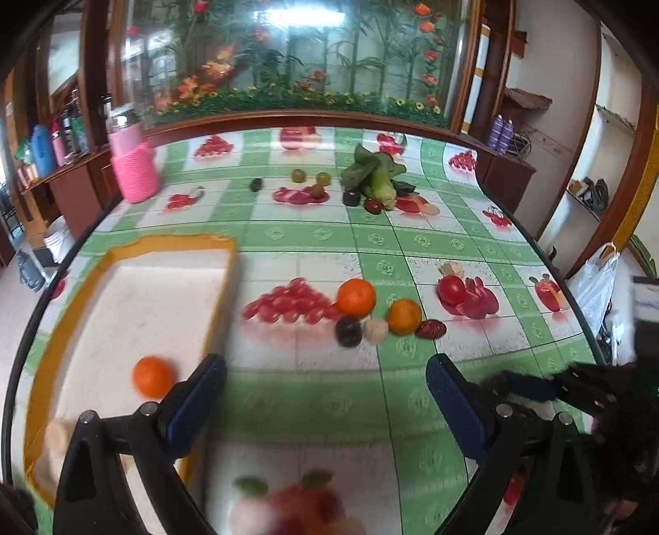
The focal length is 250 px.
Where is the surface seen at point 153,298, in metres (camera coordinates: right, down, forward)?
(-0.178, 0.015, 0.218)

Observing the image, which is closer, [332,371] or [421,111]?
[332,371]

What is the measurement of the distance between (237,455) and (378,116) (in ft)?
4.361

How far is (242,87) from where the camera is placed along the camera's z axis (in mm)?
895

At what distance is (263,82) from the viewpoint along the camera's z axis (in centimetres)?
89.2

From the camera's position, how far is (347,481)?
0.433 ft

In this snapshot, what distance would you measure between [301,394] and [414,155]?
516 mm

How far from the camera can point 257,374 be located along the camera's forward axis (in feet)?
0.601

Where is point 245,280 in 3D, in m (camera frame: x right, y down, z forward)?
(-0.080, -0.003, 0.245)

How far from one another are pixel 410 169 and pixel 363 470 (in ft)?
1.714

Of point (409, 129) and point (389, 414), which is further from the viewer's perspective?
point (409, 129)

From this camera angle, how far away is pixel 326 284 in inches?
9.88

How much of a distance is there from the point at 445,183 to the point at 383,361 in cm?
43.8

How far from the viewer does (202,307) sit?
21.7cm

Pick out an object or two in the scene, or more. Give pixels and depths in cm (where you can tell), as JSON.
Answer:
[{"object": "tomato", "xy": [451, 289], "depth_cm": 23.3}, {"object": "dark plum", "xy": [348, 331], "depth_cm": 19.4}, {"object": "pink knitted container", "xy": [134, 165], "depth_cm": 29.7}, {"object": "red date", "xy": [431, 328], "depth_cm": 21.0}, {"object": "orange-rimmed white tray", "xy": [74, 313]}]

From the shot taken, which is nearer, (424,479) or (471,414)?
(471,414)

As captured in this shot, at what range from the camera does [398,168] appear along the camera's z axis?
1.253 ft

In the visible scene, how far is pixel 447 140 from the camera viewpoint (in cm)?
106.2
